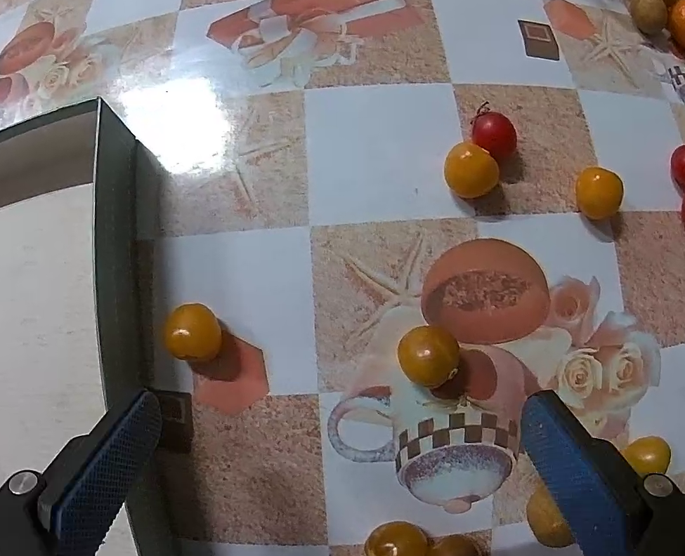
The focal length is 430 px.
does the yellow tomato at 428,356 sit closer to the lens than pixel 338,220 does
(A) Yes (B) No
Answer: A
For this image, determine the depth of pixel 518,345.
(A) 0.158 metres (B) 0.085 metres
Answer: A
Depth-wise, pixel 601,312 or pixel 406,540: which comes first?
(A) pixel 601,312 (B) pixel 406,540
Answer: B
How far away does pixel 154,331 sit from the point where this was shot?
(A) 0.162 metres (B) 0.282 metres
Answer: A
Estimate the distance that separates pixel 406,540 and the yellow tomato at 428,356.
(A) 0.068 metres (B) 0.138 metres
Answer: A
